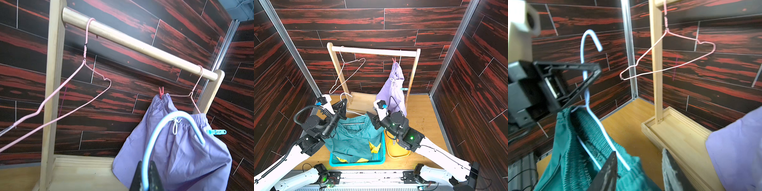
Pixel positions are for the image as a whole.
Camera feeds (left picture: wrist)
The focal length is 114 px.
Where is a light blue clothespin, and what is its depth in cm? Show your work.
Location: (216, 132)
Opposite edges: (206, 132), (226, 132)
Apparent size = 226 - 206 = 20 px
Physical size ≈ 6.1 cm
Distance = focal length × physical size / apparent size = 114 × 6.1 / 20 = 34.8 cm
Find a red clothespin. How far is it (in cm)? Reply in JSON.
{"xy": [160, 92], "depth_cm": 54.3}
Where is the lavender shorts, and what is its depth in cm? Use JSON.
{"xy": [180, 156], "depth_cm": 37.7}
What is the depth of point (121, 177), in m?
0.53
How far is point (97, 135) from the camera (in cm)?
58.6
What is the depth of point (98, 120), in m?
0.56
